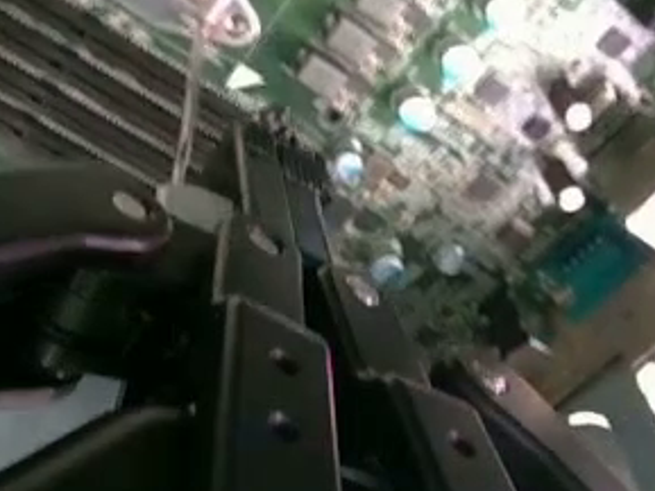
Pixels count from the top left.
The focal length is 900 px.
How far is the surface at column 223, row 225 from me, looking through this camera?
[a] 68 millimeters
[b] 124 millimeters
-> [b]
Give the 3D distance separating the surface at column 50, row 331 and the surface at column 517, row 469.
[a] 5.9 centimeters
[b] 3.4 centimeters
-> [a]
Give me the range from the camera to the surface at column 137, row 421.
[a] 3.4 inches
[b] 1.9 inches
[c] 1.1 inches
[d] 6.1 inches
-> [a]
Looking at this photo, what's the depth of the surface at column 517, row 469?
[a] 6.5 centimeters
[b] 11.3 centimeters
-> [b]
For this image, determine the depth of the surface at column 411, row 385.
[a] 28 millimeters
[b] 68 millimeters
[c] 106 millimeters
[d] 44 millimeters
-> [c]
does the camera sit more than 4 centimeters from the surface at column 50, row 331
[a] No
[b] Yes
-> [b]
